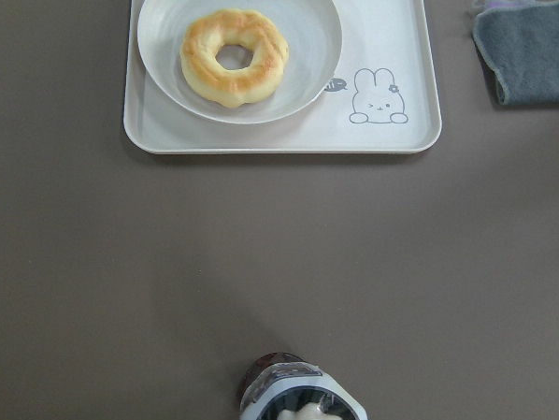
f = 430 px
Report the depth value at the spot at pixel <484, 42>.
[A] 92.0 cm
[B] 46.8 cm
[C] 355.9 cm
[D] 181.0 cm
B
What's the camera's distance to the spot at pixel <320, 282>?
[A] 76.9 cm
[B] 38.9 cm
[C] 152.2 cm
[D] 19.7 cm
B
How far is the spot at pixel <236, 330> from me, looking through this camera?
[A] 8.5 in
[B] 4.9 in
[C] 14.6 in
C
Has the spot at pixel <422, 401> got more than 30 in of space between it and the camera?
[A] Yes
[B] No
B
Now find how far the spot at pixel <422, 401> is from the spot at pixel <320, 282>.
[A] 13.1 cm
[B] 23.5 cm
A
